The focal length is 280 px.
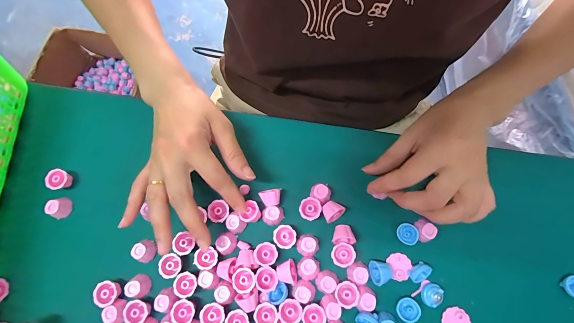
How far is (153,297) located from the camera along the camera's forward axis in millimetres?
259

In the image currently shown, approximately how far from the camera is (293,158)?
294 millimetres

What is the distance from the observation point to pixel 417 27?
21.2 centimetres

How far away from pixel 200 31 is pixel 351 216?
3.869 feet

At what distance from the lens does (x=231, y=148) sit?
248mm

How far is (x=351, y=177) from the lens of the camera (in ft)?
0.913

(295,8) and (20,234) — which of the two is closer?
(295,8)

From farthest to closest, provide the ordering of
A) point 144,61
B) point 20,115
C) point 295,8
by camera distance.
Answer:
point 20,115, point 144,61, point 295,8

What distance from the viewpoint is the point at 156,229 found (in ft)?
0.734

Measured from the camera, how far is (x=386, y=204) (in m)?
0.268

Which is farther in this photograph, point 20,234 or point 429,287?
point 20,234

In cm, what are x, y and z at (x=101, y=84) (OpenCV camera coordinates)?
(-54.0, -22.3, 81.4)

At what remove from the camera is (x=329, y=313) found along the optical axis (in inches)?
9.35

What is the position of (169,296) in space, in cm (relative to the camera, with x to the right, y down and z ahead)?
(-10.3, 11.9, 24.7)

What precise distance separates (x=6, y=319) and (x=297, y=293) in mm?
269

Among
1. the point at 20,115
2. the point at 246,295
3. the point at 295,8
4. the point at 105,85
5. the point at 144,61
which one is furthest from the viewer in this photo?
the point at 105,85

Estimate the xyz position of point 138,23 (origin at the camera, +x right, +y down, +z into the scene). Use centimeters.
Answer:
(-14.8, -13.8, 27.9)

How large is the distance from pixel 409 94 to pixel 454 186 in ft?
0.511

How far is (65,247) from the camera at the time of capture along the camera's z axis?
10.94 inches

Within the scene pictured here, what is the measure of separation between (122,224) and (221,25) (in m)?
1.176

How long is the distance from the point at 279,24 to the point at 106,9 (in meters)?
0.177

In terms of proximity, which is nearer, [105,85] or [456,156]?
[456,156]

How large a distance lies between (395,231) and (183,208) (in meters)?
0.191
